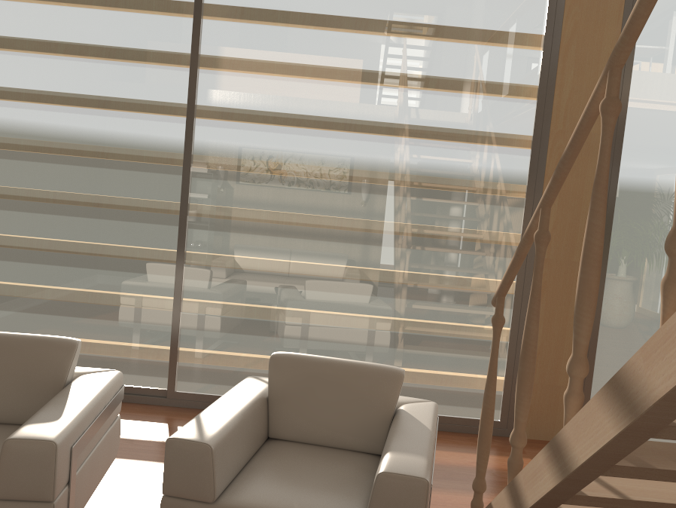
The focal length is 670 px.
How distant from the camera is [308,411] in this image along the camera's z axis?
2767mm

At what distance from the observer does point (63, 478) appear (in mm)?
2192

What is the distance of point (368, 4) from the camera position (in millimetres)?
4076

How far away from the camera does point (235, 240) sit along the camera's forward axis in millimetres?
4196

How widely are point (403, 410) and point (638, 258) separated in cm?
227

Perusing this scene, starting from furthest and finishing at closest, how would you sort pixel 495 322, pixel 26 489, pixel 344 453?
pixel 344 453 > pixel 495 322 > pixel 26 489

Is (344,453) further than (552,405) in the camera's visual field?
No

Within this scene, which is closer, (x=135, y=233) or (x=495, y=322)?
(x=495, y=322)

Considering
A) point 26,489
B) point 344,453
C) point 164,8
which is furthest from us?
point 164,8

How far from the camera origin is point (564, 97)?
4.11 meters

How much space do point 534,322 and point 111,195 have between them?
9.85 feet

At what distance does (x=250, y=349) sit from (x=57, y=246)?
4.53 feet

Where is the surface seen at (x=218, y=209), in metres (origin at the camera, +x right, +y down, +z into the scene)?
(-0.75, -0.28, 4.18)

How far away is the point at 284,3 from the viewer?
4.08m

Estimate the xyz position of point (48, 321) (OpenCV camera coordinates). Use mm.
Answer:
(-1851, 431, 4268)

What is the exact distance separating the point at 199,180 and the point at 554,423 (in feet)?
8.96

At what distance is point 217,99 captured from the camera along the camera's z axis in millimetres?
4124

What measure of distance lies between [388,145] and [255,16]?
112cm

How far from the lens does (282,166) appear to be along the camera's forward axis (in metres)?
4.16

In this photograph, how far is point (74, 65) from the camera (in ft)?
13.6

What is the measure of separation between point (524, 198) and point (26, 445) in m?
3.12

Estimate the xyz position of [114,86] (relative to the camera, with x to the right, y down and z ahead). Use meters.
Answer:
(-1.39, -1.04, 4.15)

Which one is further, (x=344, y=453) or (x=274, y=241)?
(x=274, y=241)
